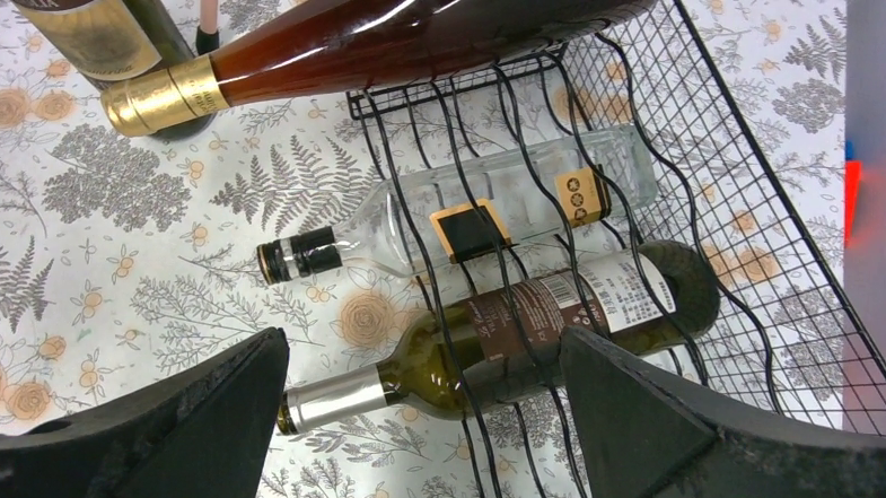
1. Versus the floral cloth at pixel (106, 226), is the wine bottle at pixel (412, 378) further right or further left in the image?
right
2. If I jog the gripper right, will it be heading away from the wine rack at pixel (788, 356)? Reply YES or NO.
NO
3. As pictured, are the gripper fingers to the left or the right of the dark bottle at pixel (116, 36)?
right
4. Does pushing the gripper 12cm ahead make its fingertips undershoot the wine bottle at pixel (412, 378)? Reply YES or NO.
NO
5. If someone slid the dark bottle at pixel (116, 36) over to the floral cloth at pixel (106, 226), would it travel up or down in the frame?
down
